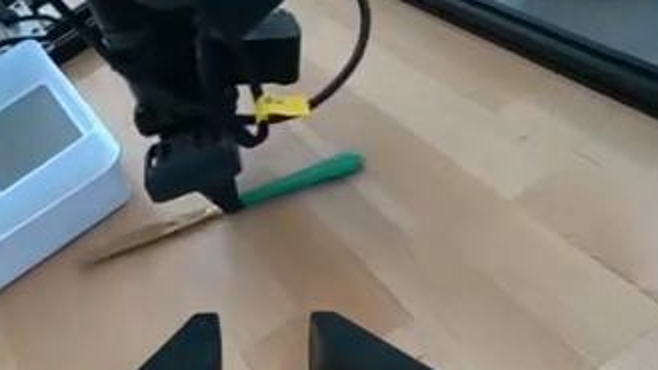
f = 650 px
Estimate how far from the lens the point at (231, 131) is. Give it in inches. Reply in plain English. That's 15.5in.
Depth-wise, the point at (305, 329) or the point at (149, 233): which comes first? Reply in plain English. the point at (305, 329)
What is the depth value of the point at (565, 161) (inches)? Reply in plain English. I'd say 17.1in.
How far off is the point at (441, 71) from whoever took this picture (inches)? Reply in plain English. Depth: 20.9in.
